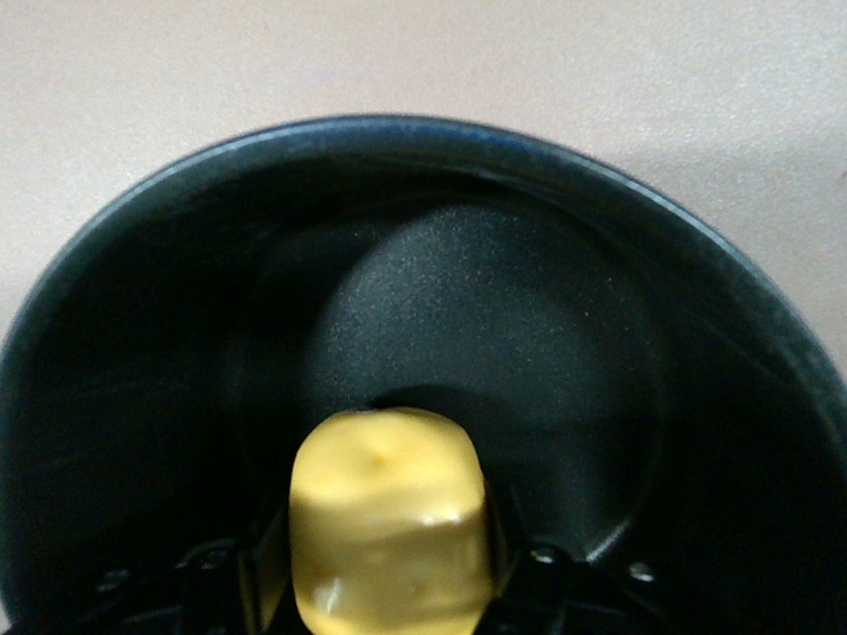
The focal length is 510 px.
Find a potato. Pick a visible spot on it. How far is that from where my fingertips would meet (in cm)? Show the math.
Where the fingertips would meet: pixel (392, 506), depth ≈ 16.4 cm
Potato: pixel (387, 529), depth ≈ 13.2 cm
Ahead = object depth - fingertip depth = 13.2 - 16.4 = -3.2 cm
Right of the fingertips ≈ 0.1 cm
Down from the fingertips ≈ -0.5 cm
Total distance = √(ahead² + right² + down²) = √((-3.2)² + 0.1² + (-0.5)²) = 3.2 cm
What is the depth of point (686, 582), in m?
0.101
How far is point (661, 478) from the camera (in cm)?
16.6
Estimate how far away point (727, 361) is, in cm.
10.6
